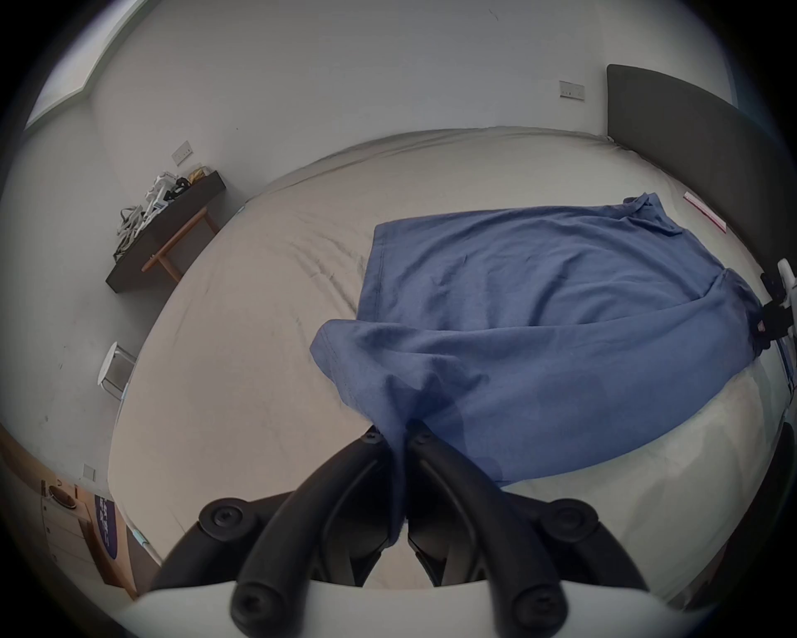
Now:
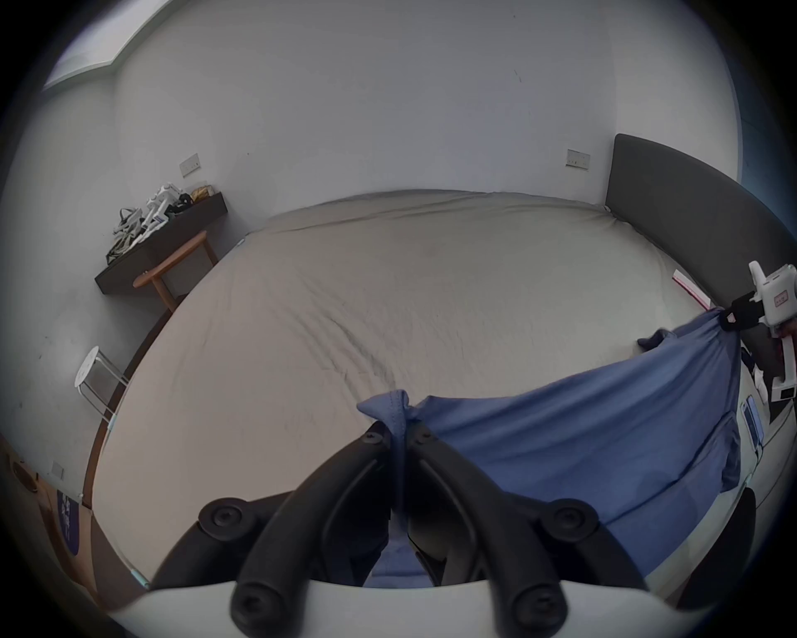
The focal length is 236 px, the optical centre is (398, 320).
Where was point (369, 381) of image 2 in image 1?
[359, 277]
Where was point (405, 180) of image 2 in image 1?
[397, 125]
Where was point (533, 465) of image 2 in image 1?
[553, 334]
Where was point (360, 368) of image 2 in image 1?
[350, 268]
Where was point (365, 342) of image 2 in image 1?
[357, 247]
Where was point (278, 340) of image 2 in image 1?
[273, 266]
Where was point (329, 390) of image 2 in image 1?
[319, 292]
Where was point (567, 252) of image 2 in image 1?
[567, 165]
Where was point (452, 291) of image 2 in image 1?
[446, 197]
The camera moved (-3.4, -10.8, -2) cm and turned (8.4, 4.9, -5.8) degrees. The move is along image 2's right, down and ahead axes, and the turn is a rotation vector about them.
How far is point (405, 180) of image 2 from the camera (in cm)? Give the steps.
Match in image 1: (397, 125)
Lens distortion: too large to triangulate
Depth by eye ≈ 103.1 cm
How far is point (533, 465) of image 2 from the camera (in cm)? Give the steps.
Match in image 1: (553, 334)
Lens distortion: too large to triangulate
Depth by eye ≈ 20.0 cm
